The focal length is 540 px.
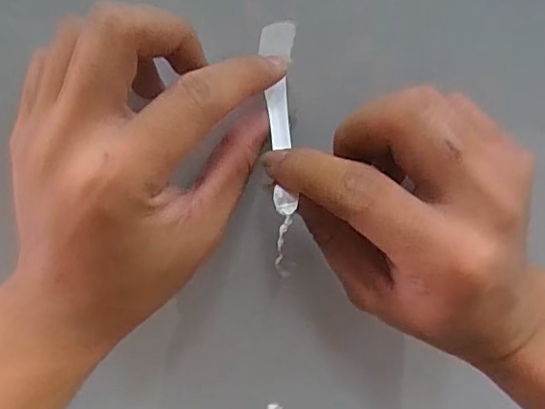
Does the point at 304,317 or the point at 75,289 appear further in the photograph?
the point at 304,317

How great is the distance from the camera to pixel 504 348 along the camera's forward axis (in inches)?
9.16

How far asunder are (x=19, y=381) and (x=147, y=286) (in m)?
0.06

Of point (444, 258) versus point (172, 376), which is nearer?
point (444, 258)

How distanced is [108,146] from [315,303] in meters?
0.16

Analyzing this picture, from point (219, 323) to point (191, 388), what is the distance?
4.7cm

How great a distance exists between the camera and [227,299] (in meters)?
0.30

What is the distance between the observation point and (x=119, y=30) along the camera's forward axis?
18.0 centimetres

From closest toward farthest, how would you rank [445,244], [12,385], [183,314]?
[445,244], [12,385], [183,314]

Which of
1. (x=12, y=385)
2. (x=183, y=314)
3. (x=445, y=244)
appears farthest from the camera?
(x=183, y=314)

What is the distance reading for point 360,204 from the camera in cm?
19.1

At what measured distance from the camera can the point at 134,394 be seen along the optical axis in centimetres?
31.3

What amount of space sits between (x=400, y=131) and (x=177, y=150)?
7.9 cm

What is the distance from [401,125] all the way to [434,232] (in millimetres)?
39

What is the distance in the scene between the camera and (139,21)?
7.24 inches

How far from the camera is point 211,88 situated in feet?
0.64

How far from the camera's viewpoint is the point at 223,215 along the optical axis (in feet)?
0.75

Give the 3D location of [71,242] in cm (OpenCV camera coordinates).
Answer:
(-7.3, 1.4, 19.8)

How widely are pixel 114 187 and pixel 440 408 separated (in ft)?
0.81

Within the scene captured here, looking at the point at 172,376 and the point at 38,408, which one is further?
the point at 172,376

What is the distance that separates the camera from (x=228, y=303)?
0.980 feet

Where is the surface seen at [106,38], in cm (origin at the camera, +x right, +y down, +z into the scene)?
(-5.5, -5.5, 17.9)

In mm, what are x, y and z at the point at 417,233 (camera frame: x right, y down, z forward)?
(50, 10, 187)
